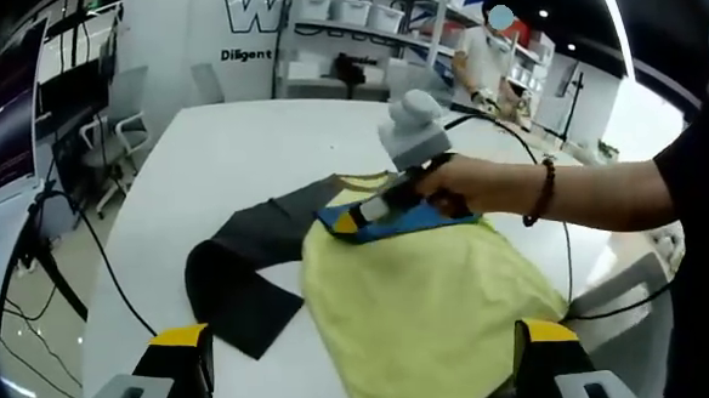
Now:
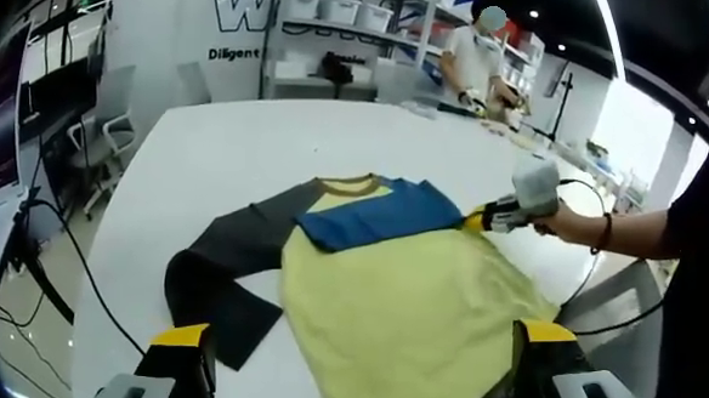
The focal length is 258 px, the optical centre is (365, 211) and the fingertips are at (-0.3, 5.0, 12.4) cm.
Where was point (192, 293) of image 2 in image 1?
[213, 284]
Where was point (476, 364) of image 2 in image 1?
[492, 354]
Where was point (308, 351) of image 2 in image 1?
[329, 339]
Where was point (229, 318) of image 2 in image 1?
[249, 309]
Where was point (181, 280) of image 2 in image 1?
[201, 272]
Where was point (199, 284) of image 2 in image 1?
[220, 275]
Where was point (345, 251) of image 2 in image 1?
[364, 244]
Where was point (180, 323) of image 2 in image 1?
[200, 313]
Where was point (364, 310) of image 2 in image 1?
[384, 300]
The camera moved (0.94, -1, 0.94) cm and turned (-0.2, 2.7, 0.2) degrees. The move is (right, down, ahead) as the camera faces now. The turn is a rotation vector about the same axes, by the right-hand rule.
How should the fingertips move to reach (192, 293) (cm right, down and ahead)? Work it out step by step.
Same point in image 1: (213, 284)
Lens distortion: too large to triangulate
Depth by eye ≈ 22.8 cm
Right of the camera ≈ -19.1 cm
Down from the camera ≈ 9.1 cm
Offset = (right, down, depth) - fingertips = (-19.1, 9.1, 22.8) - (-0.3, 5.0, 12.4) = (-18.8, 4.1, 10.4) cm
Would the fingertips close on that exact spot? no
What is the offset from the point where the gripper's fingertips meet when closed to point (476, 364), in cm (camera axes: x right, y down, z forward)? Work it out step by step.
Same point in image 1: (492, 354)
Lens distortion: too large to triangulate
Depth by eye ≈ 23.2 cm
Right of the camera ≈ 12.5 cm
Down from the camera ≈ 17.2 cm
Offset = (right, down, depth) - fingertips = (12.5, 17.2, 23.2) - (-0.3, 5.0, 12.4) = (12.8, 12.2, 10.8) cm
Would the fingertips close on that exact spot? no
